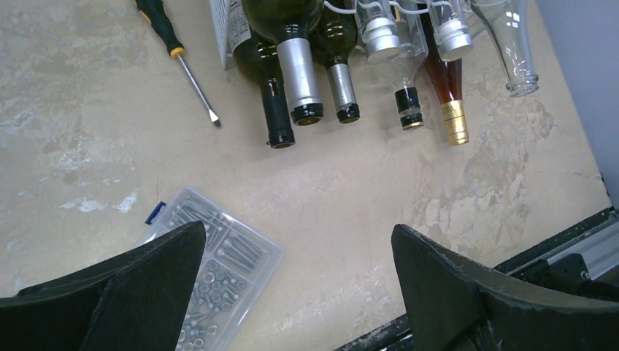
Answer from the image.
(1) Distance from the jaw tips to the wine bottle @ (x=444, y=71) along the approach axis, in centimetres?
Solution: Around 33.7 cm.
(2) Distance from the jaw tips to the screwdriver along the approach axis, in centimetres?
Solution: Around 30.5 cm.
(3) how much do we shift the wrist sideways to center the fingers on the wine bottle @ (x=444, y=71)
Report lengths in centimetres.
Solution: 19.6 cm right.
